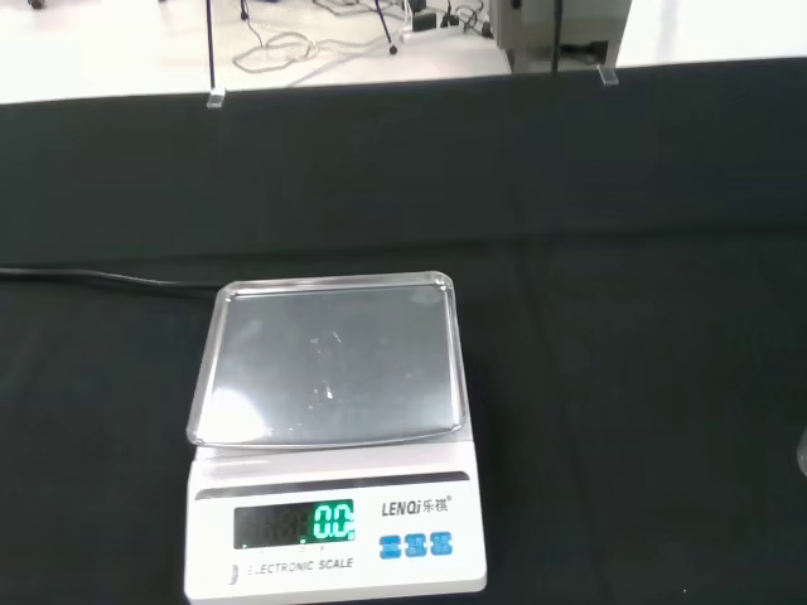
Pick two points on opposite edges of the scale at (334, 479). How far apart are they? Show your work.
Physical size: about 18.2 cm
Edges: (197, 446), (472, 432)
Size in pixels = sqrt((472 - 197)^2 + (446 - 432)^2) = 275 px
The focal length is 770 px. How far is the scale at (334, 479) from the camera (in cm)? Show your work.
Depth = focal length * physical size / size in pixels = 770 * 18.2 / 275 = 51.0 cm
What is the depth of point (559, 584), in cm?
49.7
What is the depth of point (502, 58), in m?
2.736
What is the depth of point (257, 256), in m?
0.745
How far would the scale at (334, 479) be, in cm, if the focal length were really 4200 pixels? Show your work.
Depth = focal length * physical size / size in pixels = 4200 * 18.2 / 275 = 278.0 cm
